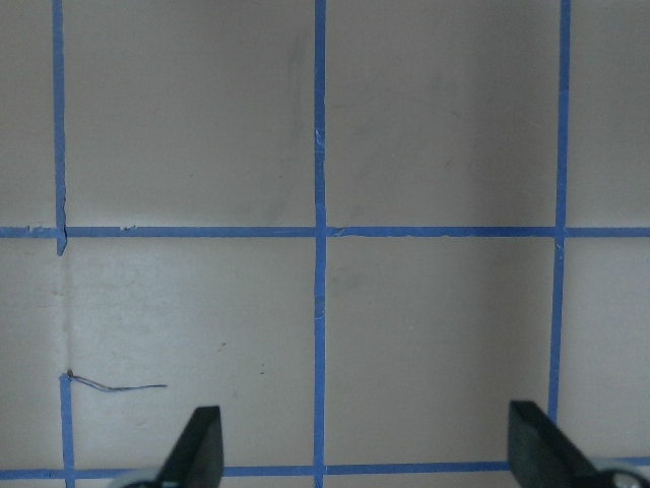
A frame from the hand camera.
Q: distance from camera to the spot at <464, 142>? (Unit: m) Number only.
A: 0.458
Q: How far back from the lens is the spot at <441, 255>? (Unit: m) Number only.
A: 0.466
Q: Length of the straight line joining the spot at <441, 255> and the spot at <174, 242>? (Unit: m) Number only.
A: 0.260
